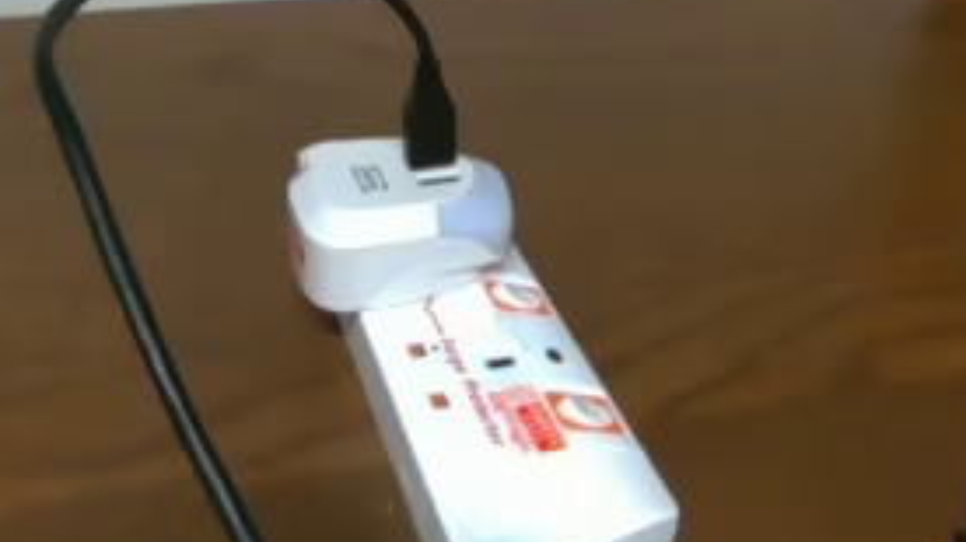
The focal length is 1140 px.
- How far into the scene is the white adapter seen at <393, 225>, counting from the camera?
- 13.7 inches from the camera.
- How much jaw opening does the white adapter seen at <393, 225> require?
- About 2.7 inches.
